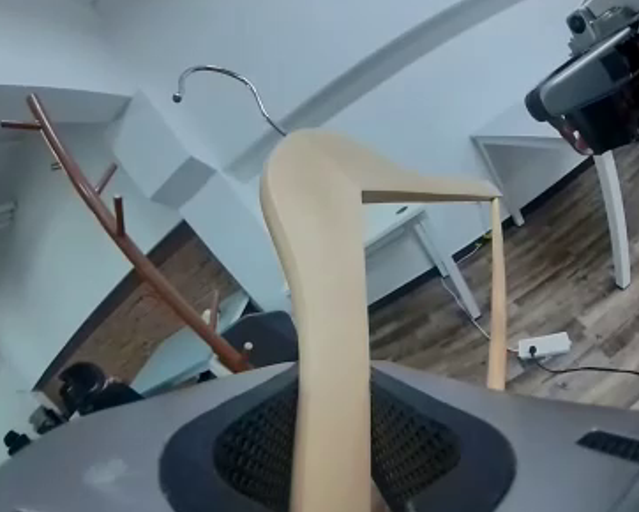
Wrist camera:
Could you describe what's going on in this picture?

A pale wooden clothes hanger with a metal hook is seen close up, in front of a grey surface with a dark mesh panel. Behind it is a room with white walls, white tables and a wood-look floor. A reddish-brown wooden stand with pegs leans across the left side of the tilted view.

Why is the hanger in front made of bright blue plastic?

It isn't blue plastic; the hanger is pale, wood-coloured and looks wooden.

please estimate depth for the surface at [101, 323]
(in cm) Answer in a sentence.

The surface at [101, 323] appears at a camera distance of 233.7 centimetres.

Say whether the surface at [133, 334] sits closer to the lens than the surface at [260, 145] does. Yes or no?

No

Figure out whether the coat rack seen at [129, 253] or the surface at [170, 27] is nearer the camera. Answer in a sentence.

Of the surface at [170, 27] and the coat rack seen at [129, 253], the one in front from the camera's view is the coat rack seen at [129, 253].

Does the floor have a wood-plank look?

Yes, the floor looks like brownish wood planks.

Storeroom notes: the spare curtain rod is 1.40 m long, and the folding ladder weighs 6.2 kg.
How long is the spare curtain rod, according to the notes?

1.40 m

quick q: the surface at [394, 237] under 56 centimetres from the cam? Yes or no?

No

